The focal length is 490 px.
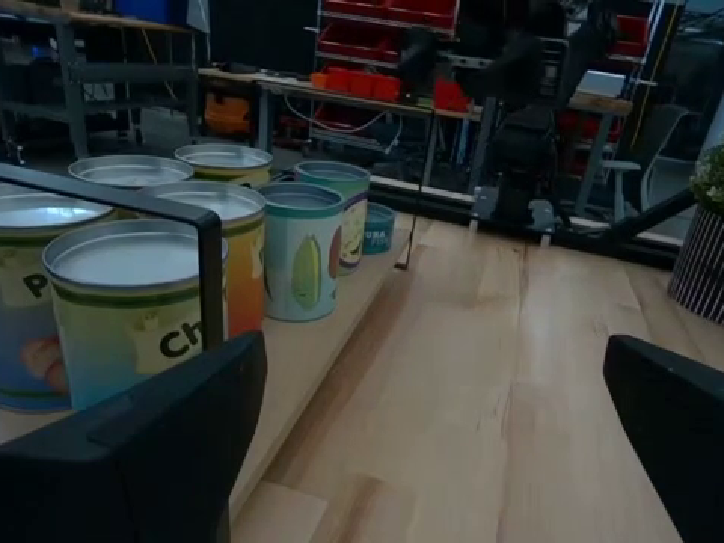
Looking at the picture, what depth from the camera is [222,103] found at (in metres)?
3.38

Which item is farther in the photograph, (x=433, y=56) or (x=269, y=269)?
(x=433, y=56)

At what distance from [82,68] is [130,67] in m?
0.29

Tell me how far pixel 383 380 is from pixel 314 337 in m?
0.07

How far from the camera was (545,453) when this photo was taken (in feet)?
1.05

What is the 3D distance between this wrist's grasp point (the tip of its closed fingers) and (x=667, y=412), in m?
0.04

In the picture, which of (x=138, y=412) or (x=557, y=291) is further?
(x=557, y=291)

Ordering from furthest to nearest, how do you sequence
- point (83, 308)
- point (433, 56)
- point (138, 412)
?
point (433, 56) → point (83, 308) → point (138, 412)

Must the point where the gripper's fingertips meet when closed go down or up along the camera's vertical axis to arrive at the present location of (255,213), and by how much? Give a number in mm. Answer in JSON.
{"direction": "up", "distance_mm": 50}

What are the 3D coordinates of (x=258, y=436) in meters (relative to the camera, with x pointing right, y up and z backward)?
(-0.052, -0.084, -0.251)

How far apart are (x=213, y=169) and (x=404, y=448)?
0.22 m

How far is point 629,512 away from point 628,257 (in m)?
0.51

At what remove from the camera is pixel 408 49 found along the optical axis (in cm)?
48.0

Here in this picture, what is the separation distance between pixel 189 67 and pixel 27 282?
3.32 meters

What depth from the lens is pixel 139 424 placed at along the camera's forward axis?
0.215 ft

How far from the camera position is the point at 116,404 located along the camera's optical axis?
0.07 m

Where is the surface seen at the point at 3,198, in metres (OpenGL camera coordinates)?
(-0.157, 0.032, -0.228)

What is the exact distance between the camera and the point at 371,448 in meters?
0.31

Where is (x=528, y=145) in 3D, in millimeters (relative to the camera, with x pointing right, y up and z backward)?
(231, 175, -659)

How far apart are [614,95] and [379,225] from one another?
240.1 cm

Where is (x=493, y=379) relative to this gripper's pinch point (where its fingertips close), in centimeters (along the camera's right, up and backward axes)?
(8.9, -6.9, -28.5)

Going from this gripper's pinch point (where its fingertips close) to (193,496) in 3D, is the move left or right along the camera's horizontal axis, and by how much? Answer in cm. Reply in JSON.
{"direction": "left", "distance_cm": 4.5}

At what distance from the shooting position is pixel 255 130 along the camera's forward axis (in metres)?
3.39

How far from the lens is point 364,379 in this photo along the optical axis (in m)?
0.37

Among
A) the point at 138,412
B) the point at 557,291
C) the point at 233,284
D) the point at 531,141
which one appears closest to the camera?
the point at 138,412

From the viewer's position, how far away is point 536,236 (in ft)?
2.35

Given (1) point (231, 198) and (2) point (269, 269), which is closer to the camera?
(1) point (231, 198)
